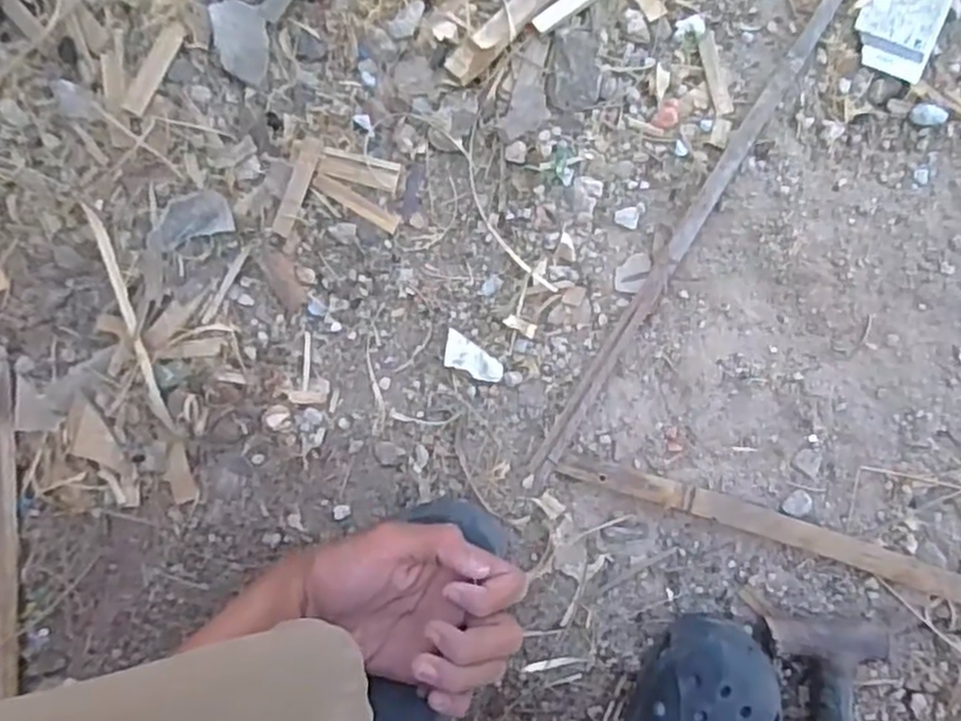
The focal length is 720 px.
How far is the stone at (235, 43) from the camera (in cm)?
50.5
